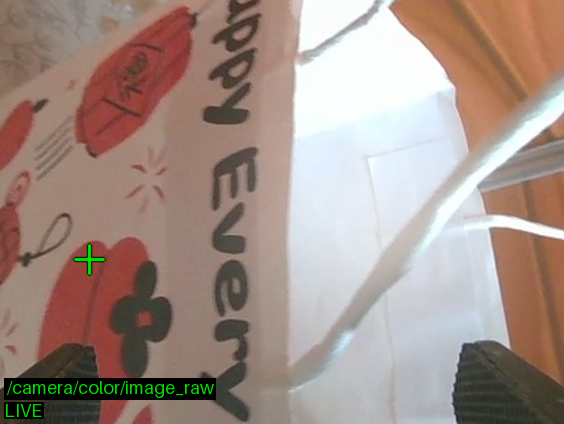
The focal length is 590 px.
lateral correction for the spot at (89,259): left
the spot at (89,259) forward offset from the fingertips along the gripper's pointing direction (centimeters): 7.5
